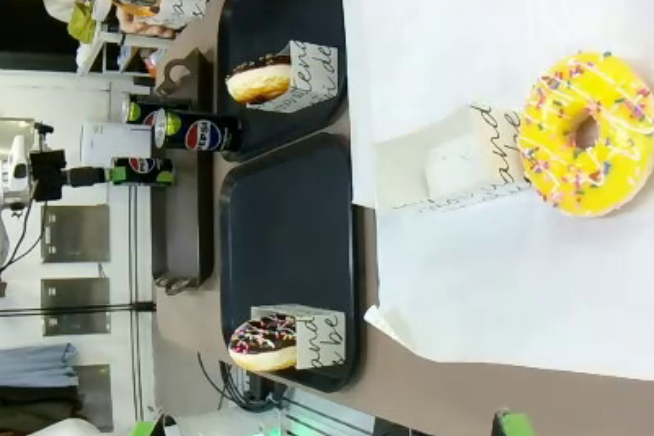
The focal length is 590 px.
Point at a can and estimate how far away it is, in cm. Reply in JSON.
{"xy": [175, 128], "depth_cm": 72.5}
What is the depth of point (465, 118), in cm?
37.0
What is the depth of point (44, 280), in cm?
368.8
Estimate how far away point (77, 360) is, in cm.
378.6
